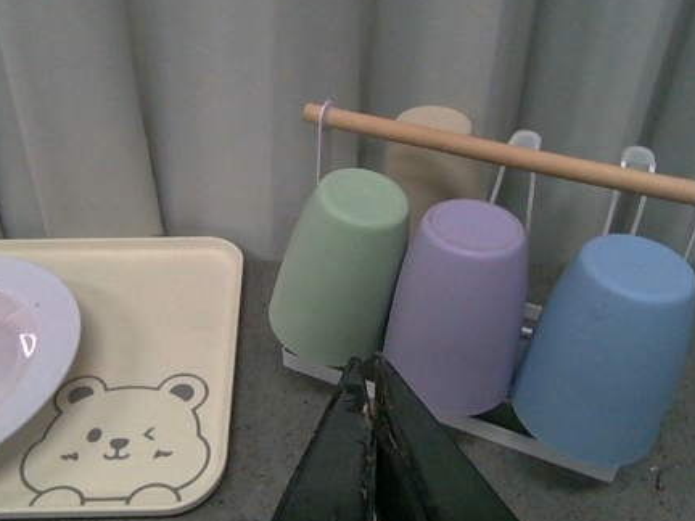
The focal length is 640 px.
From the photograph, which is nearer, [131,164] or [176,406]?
[176,406]

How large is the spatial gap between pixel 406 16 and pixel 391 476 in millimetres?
456

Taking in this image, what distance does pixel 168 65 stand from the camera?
483mm

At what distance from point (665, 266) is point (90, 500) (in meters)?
0.333

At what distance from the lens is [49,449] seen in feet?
1.299

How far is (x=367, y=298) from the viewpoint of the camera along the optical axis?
362mm

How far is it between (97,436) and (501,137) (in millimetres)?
386

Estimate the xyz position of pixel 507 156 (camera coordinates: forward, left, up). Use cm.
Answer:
(38.5, -9.4, 6.2)

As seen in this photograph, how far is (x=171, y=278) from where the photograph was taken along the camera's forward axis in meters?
0.547

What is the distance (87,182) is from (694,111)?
51.4 centimetres

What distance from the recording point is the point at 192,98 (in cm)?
49.5

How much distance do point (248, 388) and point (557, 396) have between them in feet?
0.698

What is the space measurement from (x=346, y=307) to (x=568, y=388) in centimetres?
12.2

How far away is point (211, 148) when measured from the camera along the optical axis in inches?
20.46

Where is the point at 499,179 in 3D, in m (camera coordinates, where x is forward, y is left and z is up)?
(0.415, -0.096, 0.052)

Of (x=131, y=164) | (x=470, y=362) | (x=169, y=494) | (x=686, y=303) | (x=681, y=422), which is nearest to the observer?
(x=686, y=303)

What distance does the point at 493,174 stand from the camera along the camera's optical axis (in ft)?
1.431

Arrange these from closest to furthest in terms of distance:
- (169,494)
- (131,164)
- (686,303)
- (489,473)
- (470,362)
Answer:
1. (686,303)
2. (470,362)
3. (169,494)
4. (489,473)
5. (131,164)

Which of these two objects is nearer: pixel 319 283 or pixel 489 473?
pixel 319 283

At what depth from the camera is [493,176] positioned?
43.7cm

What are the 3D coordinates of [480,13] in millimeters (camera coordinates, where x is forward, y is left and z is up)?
(457, -95, 177)

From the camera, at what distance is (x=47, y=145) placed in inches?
19.34

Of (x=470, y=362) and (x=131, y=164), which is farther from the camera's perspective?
(x=131, y=164)
